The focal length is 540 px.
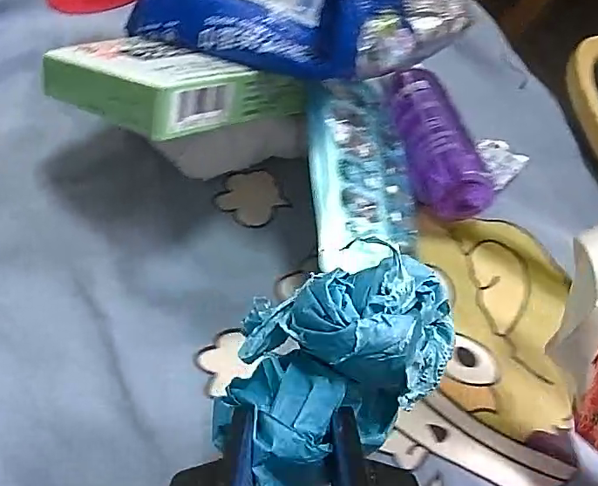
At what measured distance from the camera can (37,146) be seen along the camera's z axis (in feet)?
0.723

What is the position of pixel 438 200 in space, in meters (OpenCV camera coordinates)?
(0.061, -0.019, 0.230)

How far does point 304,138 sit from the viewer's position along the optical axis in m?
0.228

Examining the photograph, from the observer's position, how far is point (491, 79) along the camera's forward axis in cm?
31.7

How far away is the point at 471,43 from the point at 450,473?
271 millimetres

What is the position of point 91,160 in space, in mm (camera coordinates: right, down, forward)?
(-91, -38, 223)

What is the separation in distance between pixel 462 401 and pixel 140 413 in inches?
4.74

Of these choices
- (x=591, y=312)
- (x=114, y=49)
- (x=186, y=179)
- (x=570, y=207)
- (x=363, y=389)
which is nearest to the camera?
(x=363, y=389)

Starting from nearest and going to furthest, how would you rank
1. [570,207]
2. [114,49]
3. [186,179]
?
[114,49] → [186,179] → [570,207]

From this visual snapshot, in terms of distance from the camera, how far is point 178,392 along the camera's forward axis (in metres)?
0.179

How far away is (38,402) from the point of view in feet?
0.534

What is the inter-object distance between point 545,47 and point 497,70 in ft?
2.276

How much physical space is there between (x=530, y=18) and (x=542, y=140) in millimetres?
512

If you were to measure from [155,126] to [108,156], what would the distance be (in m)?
0.080

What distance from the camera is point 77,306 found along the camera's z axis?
7.34 inches

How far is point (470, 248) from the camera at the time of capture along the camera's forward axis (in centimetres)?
24.6

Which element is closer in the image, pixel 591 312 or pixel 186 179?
pixel 591 312

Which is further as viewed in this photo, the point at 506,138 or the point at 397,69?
the point at 506,138

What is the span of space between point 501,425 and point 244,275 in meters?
0.119

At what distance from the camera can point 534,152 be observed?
0.956 ft

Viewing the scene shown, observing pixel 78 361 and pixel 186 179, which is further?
pixel 186 179

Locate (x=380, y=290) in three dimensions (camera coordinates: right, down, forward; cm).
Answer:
(1.9, 1.1, 12.4)

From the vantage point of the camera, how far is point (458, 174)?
0.737ft
